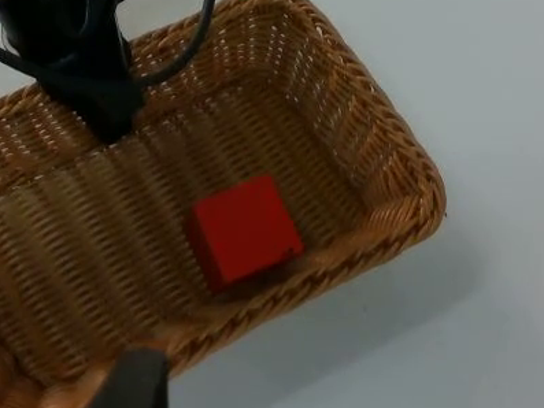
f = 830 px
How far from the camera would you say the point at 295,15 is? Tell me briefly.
53.7 centimeters or so.

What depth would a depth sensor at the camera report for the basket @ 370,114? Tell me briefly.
Roughly 52.0 centimeters.

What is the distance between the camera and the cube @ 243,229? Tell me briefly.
47.0 centimeters or so.

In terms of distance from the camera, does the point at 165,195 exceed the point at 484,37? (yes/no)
no

